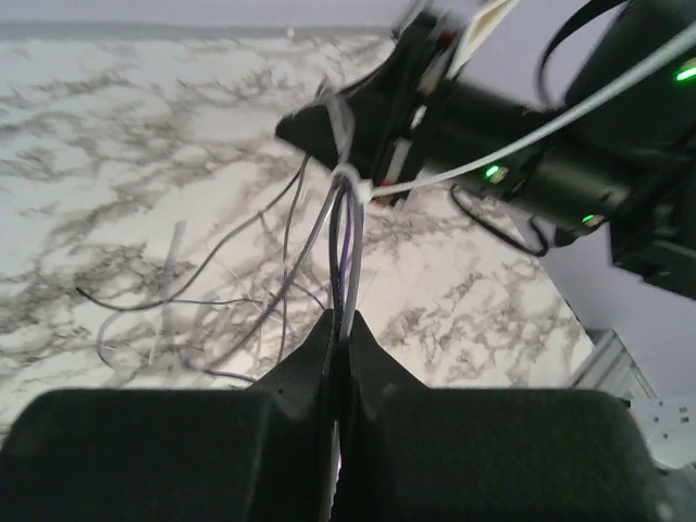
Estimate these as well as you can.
Question: How much farther away does the surface at [109, 44] sit than the surface at [197, 314]? Answer in millimeters. Format: JSON
Answer: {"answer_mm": 85}

Question: I'm wondering how far the surface at [109, 44] is from the surface at [240, 63]. Answer in millimeters. Format: JSON
Answer: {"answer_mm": 172}

Question: Need depth of the surface at [672, 139] from the camera. Answer in millimeters. Format: JSON
Answer: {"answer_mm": 187}

Question: which of the surface at [240, 63] and the surface at [125, 146] does the camera see from farther away
Format: JSON
Answer: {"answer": "surface at [240, 63]"}

Question: Tell me the distance between the camera and the surface at [60, 63]. Answer in millimeters. Format: JSON
Answer: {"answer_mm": 487}

Question: Give me the range from the camera to the surface at [297, 239]. Answer in millimeters. Format: JSON
Answer: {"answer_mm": 544}

